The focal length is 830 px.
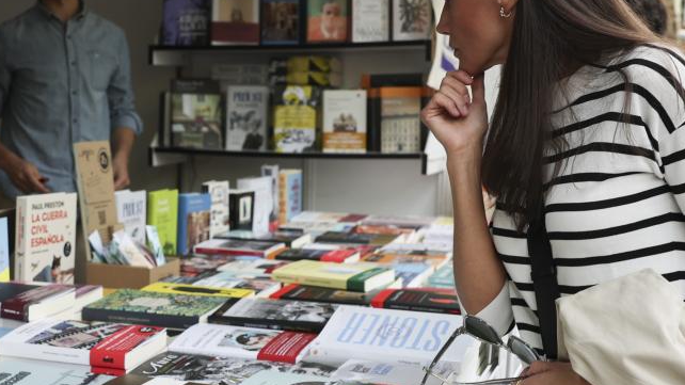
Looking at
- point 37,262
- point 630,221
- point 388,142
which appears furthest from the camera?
point 388,142

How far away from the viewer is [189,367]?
1.50 meters

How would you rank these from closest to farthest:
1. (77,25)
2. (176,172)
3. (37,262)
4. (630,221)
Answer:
1. (630,221)
2. (37,262)
3. (77,25)
4. (176,172)

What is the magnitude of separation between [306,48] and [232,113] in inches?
19.4

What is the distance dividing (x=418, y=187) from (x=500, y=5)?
3.01 metres

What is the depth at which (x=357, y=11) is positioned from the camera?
12.6 ft

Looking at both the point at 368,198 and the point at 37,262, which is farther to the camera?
the point at 368,198

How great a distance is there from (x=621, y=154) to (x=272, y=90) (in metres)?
3.15

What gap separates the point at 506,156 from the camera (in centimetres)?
115

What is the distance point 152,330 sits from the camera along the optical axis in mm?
1624

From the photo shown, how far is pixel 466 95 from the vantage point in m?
1.35

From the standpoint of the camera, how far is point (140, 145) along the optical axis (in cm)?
461

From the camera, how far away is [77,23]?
3262 millimetres

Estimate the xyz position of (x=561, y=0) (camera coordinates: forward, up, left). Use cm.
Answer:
(112, 26, -29)

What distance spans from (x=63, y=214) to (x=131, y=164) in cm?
259

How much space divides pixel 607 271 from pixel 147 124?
3.86 metres

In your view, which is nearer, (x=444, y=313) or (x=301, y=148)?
(x=444, y=313)

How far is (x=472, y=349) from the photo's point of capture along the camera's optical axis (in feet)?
5.26

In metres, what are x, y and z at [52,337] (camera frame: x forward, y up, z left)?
(1.58, -0.28, 0.56)

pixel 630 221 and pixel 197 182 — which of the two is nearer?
pixel 630 221

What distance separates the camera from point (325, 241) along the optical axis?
9.65 feet

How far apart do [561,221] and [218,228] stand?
198 cm

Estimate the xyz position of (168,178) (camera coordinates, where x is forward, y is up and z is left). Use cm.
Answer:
(458, 8, 97)
